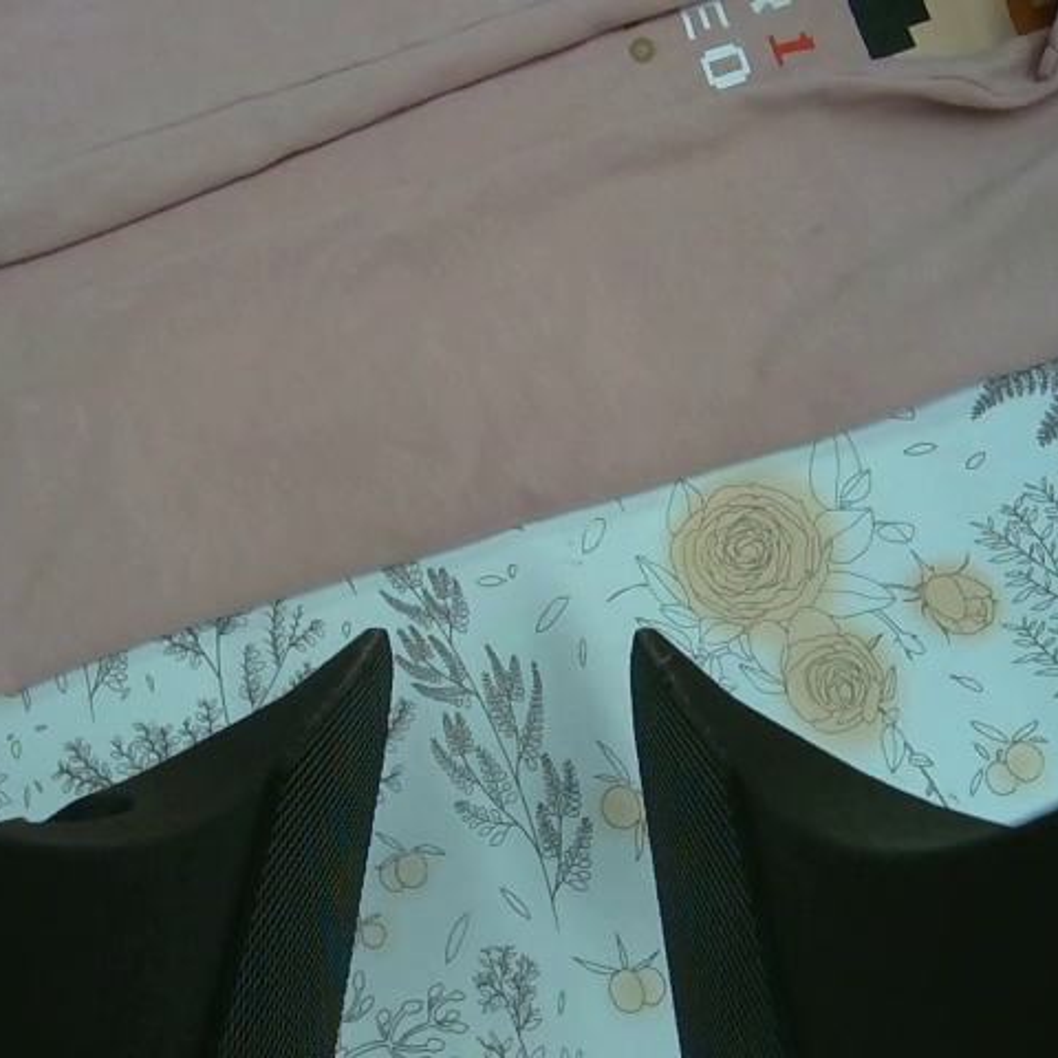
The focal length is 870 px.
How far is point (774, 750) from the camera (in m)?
0.092
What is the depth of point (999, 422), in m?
0.237
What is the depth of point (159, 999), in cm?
6.0
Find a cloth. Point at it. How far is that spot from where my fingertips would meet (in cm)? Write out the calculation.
Where the fingertips would meet: at (508, 650), depth ≈ 14.9 cm
Cloth: at (596, 274), depth ≈ 24.8 cm
Ahead = object depth − fingertip depth = 24.8 − 14.9 = 9.9 cm
Right of the fingertips ≈ 2.4 cm
Down from the fingertips ≈ -9.5 cm
Straight-line distance = √(ahead² + right² + down²) = √(9.9² + 2.4² + (-9.5)²) = 13.9 cm
